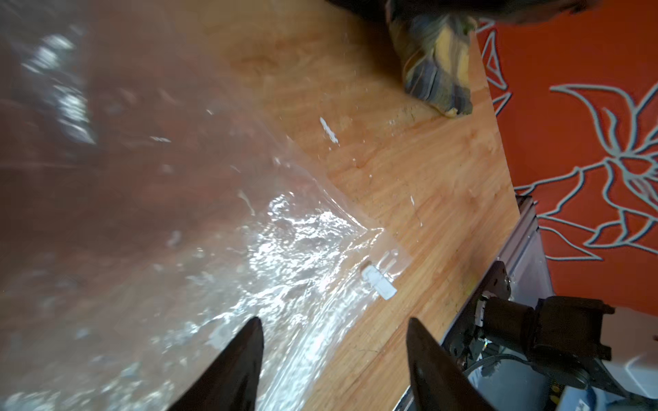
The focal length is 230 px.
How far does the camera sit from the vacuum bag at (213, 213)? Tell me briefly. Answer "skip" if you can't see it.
Around 169 mm.
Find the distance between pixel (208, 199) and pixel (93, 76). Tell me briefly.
That's roughly 91 mm.
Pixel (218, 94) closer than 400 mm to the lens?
Yes
